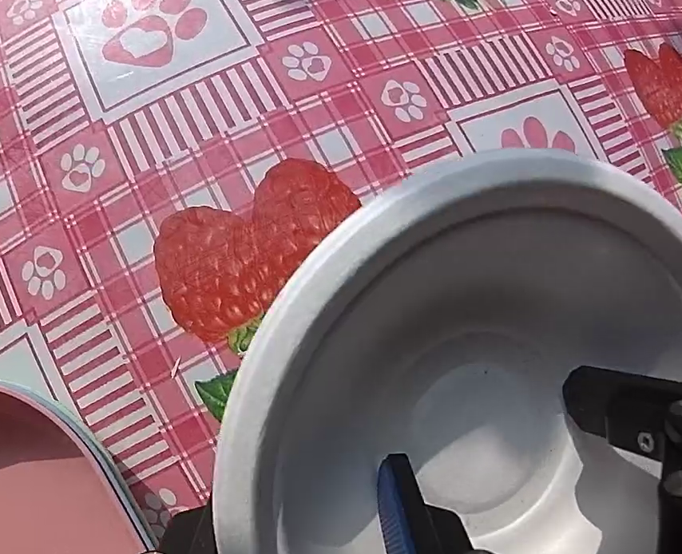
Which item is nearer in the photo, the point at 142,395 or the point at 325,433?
the point at 325,433

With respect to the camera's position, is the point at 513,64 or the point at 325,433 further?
the point at 513,64

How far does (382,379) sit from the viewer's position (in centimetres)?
13.1

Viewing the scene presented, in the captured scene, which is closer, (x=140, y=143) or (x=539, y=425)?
(x=539, y=425)

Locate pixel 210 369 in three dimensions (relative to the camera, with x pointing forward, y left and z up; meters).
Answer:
(0.233, 0.064, -0.045)

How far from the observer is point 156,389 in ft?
0.749

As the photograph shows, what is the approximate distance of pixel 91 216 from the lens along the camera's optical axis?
0.761ft

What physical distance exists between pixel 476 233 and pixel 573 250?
33mm

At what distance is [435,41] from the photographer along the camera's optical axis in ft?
0.878

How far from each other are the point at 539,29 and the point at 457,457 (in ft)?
0.925

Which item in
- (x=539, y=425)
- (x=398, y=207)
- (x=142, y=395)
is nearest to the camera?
(x=398, y=207)

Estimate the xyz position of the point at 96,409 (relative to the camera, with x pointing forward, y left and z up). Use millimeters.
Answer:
(222, 125, -65)

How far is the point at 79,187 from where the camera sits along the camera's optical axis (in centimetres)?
23.2

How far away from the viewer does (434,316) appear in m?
0.133

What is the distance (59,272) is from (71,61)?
0.412ft

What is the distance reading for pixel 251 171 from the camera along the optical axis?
244 mm

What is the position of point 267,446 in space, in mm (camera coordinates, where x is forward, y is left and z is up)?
(92, 14, -33)

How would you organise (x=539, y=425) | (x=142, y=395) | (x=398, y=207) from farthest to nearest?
(x=142, y=395), (x=539, y=425), (x=398, y=207)

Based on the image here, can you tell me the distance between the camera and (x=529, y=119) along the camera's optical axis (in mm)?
271

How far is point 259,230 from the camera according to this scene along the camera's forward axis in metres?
0.242

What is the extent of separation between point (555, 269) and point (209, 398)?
0.173 metres

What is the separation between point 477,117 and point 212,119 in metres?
0.147

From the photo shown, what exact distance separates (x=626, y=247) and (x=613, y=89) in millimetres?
233
